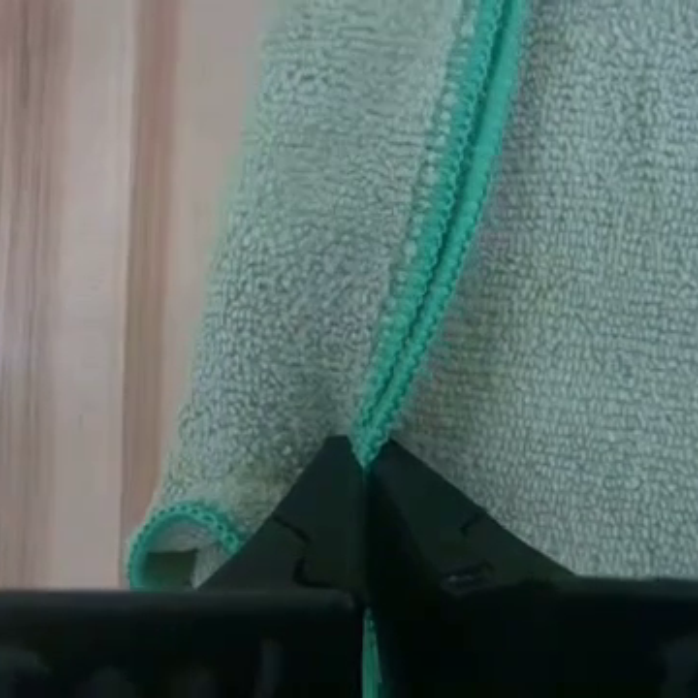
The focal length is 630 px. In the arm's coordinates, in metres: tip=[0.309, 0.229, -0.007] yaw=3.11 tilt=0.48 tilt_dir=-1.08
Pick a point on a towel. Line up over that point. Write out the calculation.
Towel: pixel (249, 446)
Spot straight below the gripper: (351, 456)
Offset right in the picture ≈ -0.018 m
Offset up in the picture ≈ 0.001 m
Picture right, in the arm's axes = (cos(yaw), sin(yaw)) = (cos(3.11), sin(3.11)) = (-1.000, 0.032)
Picture up, in the arm's axes = (-sin(yaw), cos(yaw)) = (-0.032, -1.000)
Move = offset right × picture right + offset up × picture up = -0.018 × (-1.000, 0.032) + 0.001 × (-0.032, -1.000) = (0.018, -0.002) m
Target = tip + move = (0.309, 0.229) + (0.018, -0.002) = (0.327, 0.227) m
Distance to move = √(0.018² + (-0.002)²) = 0.018 m
Lined up before the move (within 0.02 m)? 0.018 < 0.02, so yes
